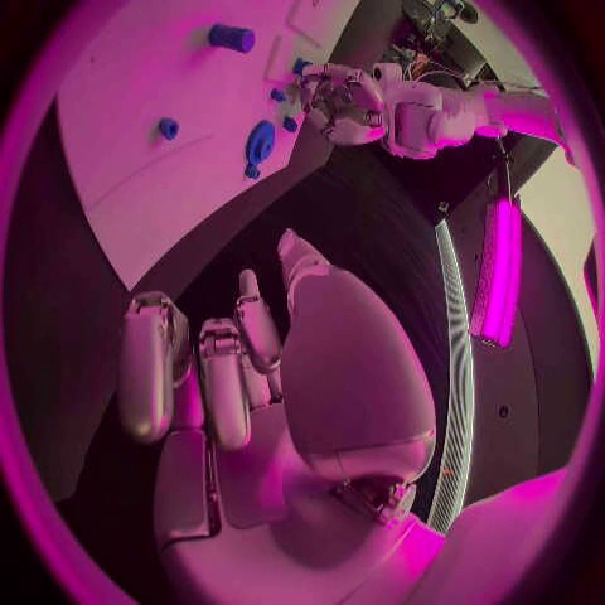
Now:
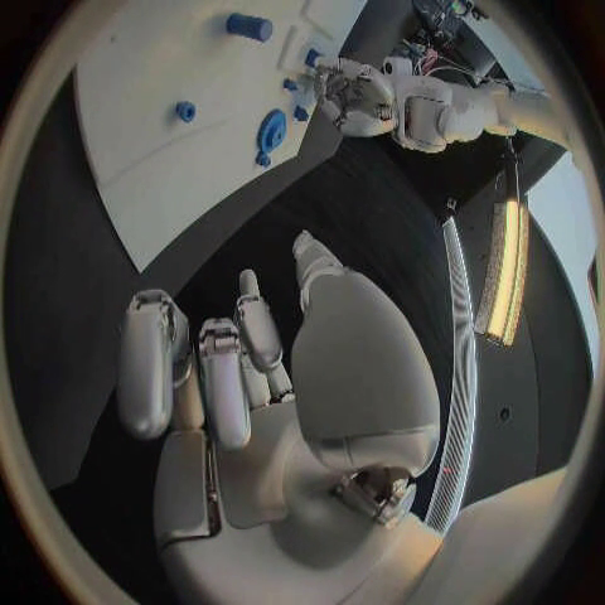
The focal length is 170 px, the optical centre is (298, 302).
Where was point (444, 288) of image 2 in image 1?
[438, 290]
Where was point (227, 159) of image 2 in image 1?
[215, 173]
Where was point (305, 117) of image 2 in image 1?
[294, 128]
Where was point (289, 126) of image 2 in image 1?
[278, 137]
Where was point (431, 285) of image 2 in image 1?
[425, 288]
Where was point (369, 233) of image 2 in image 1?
[362, 241]
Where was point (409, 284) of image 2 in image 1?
[402, 289]
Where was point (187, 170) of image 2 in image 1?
[174, 186]
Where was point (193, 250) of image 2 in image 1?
[183, 265]
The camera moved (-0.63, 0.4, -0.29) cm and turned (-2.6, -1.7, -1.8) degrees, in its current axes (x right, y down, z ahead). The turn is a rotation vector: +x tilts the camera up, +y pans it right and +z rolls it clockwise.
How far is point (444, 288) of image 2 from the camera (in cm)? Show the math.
In image 1: (438, 290)
Lens distortion: too large to triangulate
Estimated depth ~ 144.8 cm
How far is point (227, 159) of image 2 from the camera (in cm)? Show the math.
In image 1: (215, 173)
Lens distortion: too large to triangulate
Estimated depth ~ 19.2 cm
